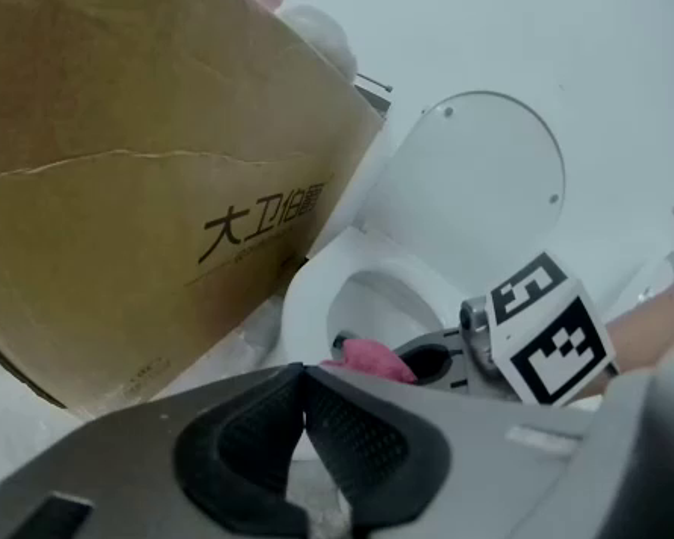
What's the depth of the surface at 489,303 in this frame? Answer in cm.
16
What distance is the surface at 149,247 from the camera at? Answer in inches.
6
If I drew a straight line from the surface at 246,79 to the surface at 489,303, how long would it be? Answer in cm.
26
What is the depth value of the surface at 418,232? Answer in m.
0.49
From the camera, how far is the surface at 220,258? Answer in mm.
290
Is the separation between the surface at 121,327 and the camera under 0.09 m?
no
